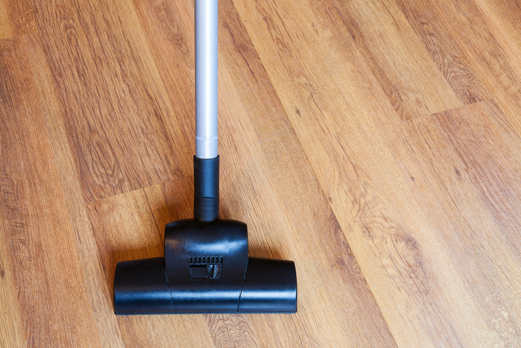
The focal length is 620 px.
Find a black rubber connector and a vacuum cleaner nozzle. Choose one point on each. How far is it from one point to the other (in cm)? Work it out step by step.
Black rubber connector: pixel (206, 189), depth ≈ 95.6 cm
Vacuum cleaner nozzle: pixel (205, 266), depth ≈ 92.9 cm
Offset across the image ≈ 11.4 cm
Depth offset = 95.6 - 92.9 = 2.7 cm
Straight-line distance = √(offset across the image² + depth offset²) = √(11.4² + 2.7²) = 11.7 cm
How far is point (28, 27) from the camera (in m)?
1.180
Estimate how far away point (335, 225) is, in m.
1.048
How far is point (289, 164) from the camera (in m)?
1.087
